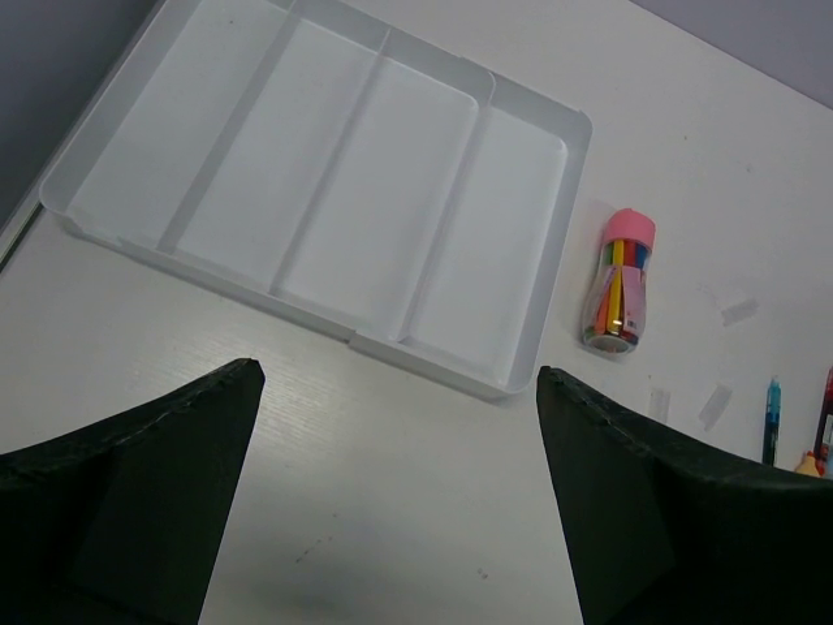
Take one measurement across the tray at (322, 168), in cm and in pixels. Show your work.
Real size ≈ 37.1 cm
Edge pixels: (113, 79), (558, 262)
Size in pixels = √((558 − 113)² + (262 − 79)²) = 481 px
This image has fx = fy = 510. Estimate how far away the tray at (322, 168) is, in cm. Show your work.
Distance = focal length × real size ÷ size in pixels = 510 × 37.1 ÷ 481 = 39.3 cm
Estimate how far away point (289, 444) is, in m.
0.364
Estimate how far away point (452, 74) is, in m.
0.460
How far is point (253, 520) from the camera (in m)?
0.346
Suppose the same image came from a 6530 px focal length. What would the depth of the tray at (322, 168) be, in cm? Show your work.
Distance = focal length × real size ÷ size in pixels = 6530 × 37.1 ÷ 481 = 503.7 cm
